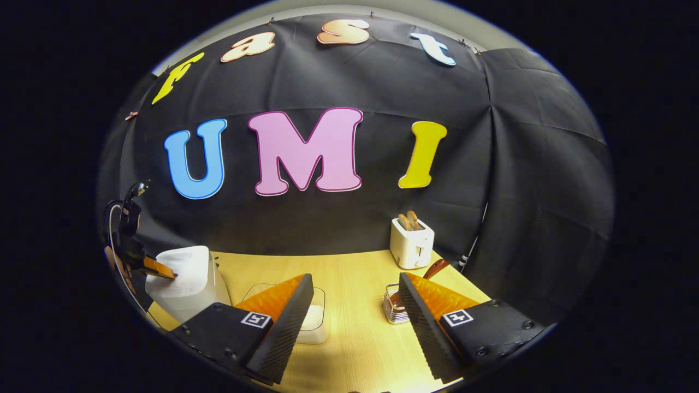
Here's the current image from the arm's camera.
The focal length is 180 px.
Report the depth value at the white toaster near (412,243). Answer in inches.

22.1

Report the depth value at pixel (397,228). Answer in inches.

25.5

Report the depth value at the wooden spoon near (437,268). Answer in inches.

13.1

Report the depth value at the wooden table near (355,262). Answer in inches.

26.6

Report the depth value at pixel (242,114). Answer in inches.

16.3

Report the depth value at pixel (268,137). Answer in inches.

18.1

